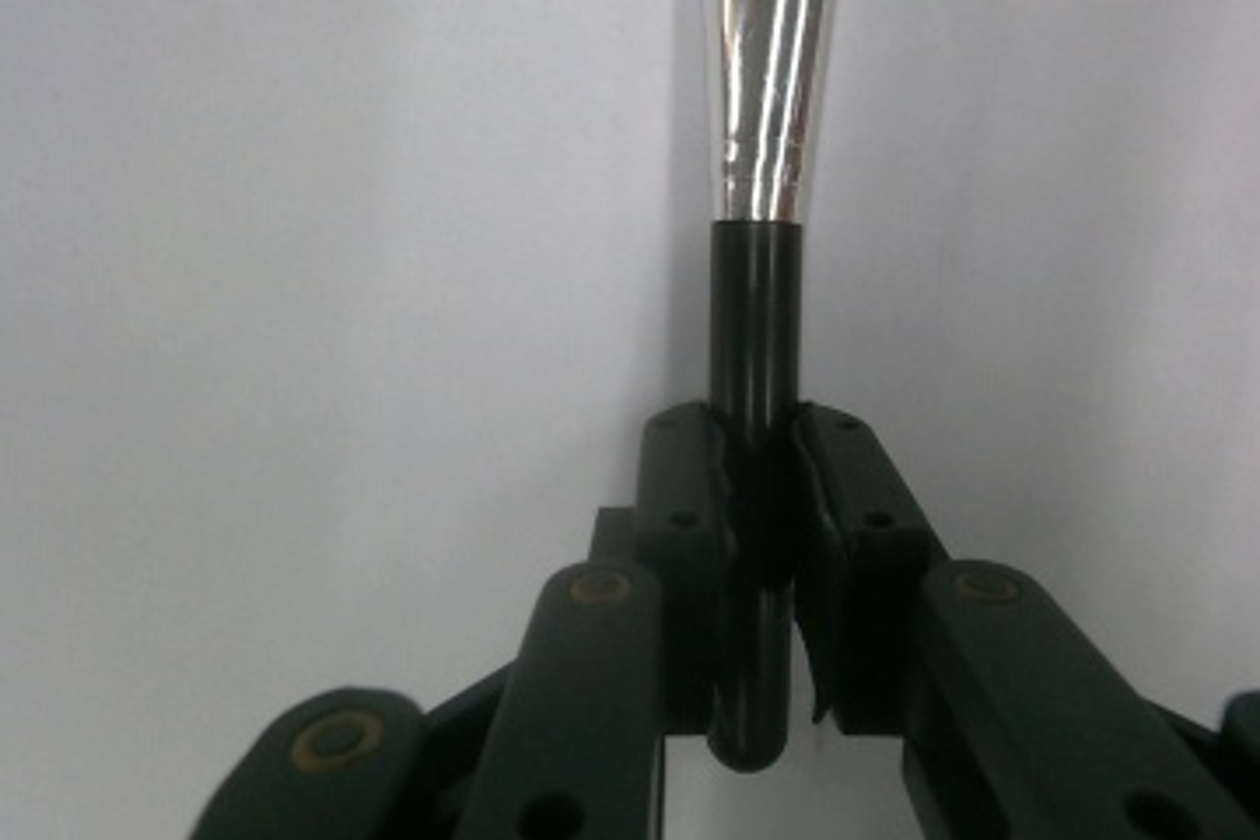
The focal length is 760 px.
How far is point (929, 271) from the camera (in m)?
0.104
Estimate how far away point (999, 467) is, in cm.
10.7
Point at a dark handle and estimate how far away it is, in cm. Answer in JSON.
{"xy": [757, 351], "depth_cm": 8.6}
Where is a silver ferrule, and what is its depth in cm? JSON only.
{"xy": [771, 96], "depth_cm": 8.7}
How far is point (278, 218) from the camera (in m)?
0.101
